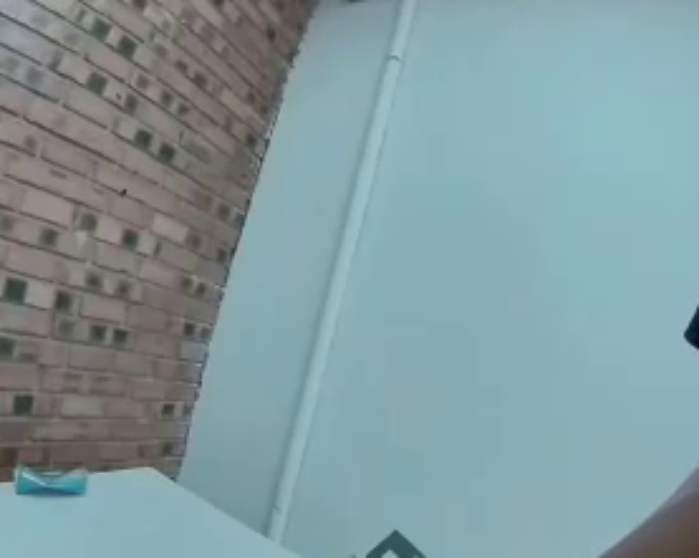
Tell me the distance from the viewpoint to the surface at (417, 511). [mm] 713 mm
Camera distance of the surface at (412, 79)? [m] 1.090 m
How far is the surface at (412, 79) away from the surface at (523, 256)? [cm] 60.1 cm
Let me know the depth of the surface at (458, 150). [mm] 963 mm
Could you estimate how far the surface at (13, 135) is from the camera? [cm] 61.4 cm
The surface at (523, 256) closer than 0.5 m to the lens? No
